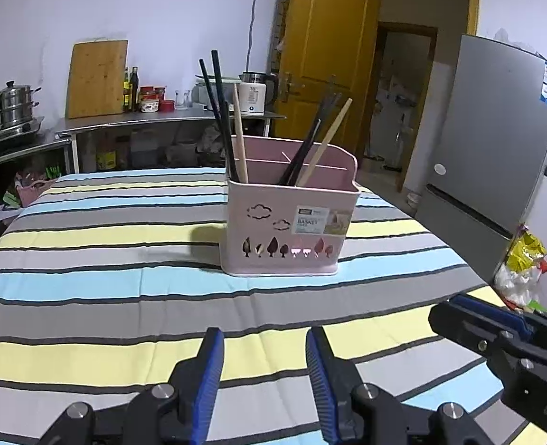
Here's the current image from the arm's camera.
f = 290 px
As seen in the photo, which lies farther from the camera: the spot at pixel (x=215, y=43) or the spot at pixel (x=57, y=164)?
The spot at pixel (x=215, y=43)

From the viewpoint of this shot, is the spot at pixel (x=466, y=355) under 4 in away? (yes/no)
No

Camera-to-spot at pixel (x=433, y=97) range?
About 99.7 in

Find which of the spot at pixel (x=309, y=259) and the spot at pixel (x=374, y=197) lies farther from the camera.
The spot at pixel (x=374, y=197)

How far is the spot at pixel (x=215, y=43) from the spot at pixel (x=374, y=197)?
About 60.2 in

Camera-to-spot at pixel (x=415, y=208) range?
About 105.2 in

Give me the direct distance from the spot at pixel (x=309, y=259) to the spot at pixel (x=415, y=208).
About 106.8 in

